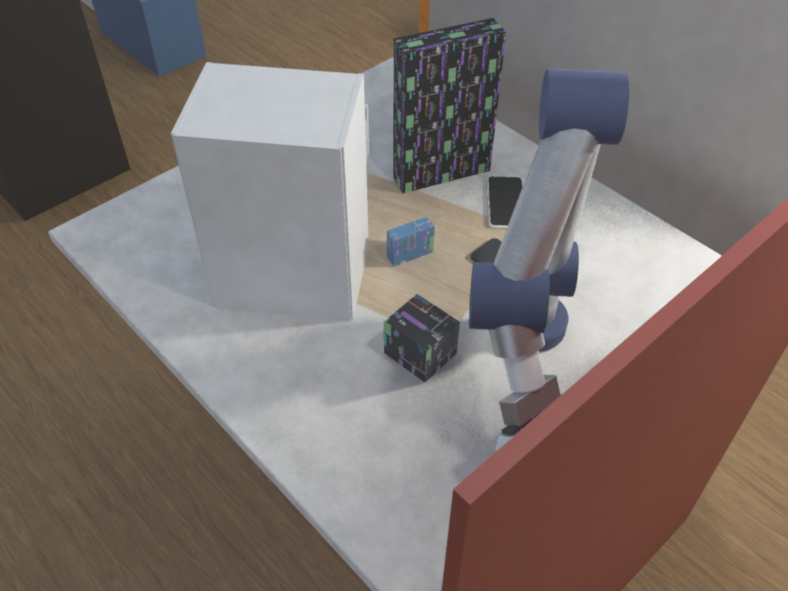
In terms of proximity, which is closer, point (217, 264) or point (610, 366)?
point (610, 366)

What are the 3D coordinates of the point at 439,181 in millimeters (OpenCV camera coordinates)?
(91, -224, 1625)

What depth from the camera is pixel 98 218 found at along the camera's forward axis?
1.56m

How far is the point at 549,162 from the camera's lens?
99.2 centimetres

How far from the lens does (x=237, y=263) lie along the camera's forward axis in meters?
1.32

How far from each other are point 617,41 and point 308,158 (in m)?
0.77

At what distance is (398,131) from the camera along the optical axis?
1.53m

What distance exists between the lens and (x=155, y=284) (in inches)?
57.03

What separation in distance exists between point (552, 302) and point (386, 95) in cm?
74.8

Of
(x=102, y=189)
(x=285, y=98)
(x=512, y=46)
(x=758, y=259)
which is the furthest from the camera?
(x=102, y=189)

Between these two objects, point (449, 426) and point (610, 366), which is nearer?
point (610, 366)

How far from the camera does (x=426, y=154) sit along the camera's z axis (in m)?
1.56

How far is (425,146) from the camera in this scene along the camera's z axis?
154.4 centimetres

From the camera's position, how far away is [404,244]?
1.45m

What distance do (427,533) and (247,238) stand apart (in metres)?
0.52

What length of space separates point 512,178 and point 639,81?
12.09 inches

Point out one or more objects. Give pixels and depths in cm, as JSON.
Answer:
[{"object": "phone", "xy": [502, 199], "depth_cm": 158.7}]

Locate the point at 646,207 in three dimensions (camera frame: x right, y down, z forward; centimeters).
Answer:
(53.9, -18.8, 175.3)
